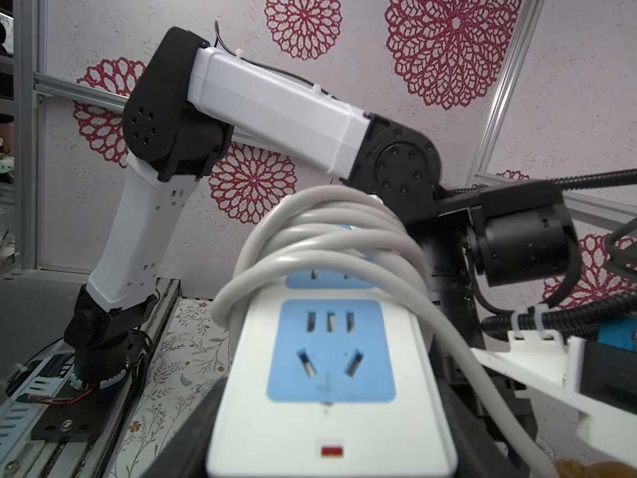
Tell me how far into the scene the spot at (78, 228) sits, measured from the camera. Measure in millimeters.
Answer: 700 millimeters
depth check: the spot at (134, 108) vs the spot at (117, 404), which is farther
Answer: the spot at (117, 404)
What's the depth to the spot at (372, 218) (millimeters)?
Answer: 116 millimeters
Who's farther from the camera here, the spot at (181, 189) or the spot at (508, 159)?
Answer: the spot at (508, 159)
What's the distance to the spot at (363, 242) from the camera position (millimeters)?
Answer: 108 millimeters
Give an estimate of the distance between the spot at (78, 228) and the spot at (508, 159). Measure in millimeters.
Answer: 1061 millimeters
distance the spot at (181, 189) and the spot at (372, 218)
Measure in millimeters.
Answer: 300 millimeters
